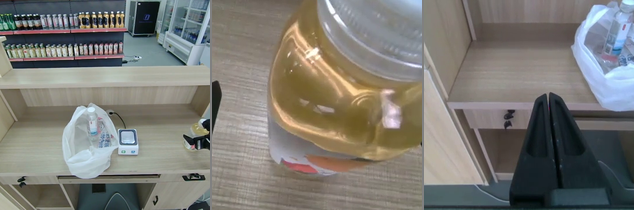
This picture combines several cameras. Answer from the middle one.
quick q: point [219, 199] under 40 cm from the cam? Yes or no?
Yes
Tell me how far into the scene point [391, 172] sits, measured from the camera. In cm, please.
20.7 cm
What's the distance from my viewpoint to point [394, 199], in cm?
19.9 cm
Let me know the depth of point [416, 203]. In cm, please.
20.2 cm
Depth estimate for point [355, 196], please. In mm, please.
193 mm
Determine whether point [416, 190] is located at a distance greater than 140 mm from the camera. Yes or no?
Yes
